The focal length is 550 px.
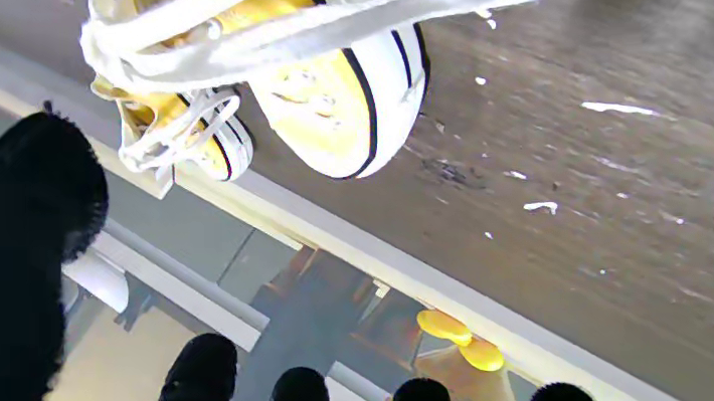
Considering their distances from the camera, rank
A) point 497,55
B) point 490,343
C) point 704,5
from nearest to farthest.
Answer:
point 704,5 < point 497,55 < point 490,343

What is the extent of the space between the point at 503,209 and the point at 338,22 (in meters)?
0.23

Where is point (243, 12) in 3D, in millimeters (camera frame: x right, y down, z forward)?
(-38, -62, 177)

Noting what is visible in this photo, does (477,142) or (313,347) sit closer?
(477,142)

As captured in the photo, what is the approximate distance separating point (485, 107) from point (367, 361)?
1.200 feet

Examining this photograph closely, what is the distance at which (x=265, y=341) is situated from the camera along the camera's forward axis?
1.929ft

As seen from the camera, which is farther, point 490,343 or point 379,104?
point 490,343

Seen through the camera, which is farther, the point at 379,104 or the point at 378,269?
the point at 378,269

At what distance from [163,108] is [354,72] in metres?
0.22

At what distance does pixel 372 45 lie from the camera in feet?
0.70

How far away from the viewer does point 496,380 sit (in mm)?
557

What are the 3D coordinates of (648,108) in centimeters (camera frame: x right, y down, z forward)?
(10.2, -3.3, 21.5)

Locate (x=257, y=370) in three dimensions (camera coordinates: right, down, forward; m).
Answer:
(-0.106, 0.180, 0.577)

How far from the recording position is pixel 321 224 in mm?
619

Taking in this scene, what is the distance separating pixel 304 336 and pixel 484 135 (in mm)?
360

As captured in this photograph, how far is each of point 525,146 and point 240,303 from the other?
41.0 centimetres

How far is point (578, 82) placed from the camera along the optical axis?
22.1cm

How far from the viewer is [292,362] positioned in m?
0.58

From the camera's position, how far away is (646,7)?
0.18 meters

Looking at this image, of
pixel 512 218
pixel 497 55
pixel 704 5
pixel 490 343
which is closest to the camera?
pixel 704 5

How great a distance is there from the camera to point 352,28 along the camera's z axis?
17.6cm

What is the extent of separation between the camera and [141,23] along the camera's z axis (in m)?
0.17

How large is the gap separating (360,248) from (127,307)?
28.2 cm
